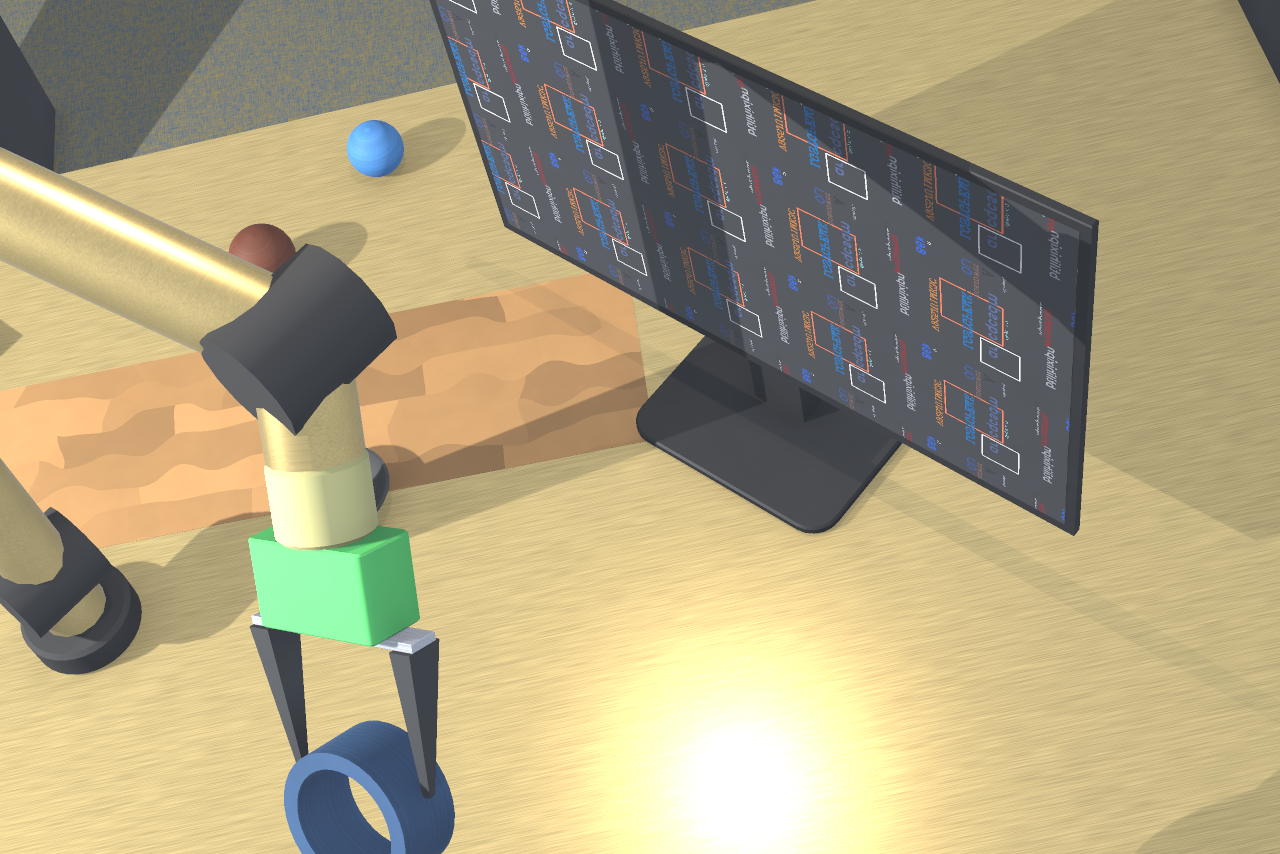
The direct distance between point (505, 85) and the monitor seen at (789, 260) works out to 0.29m.
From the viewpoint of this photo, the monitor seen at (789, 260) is 1.48m away.
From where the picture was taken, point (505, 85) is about 1.58m away.
